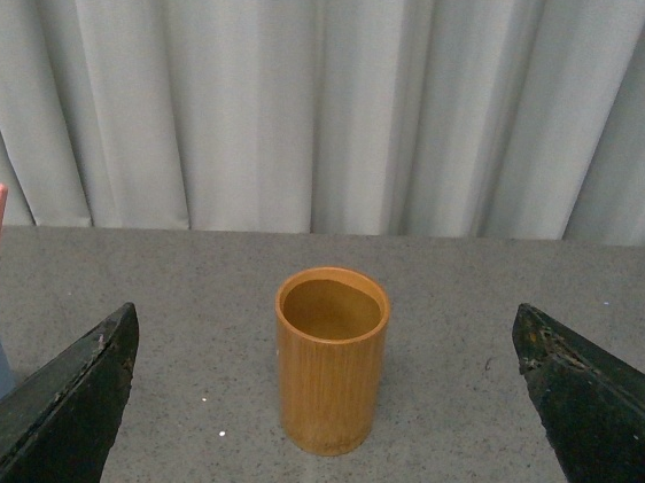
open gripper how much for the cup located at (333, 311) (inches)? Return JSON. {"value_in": 2.9}
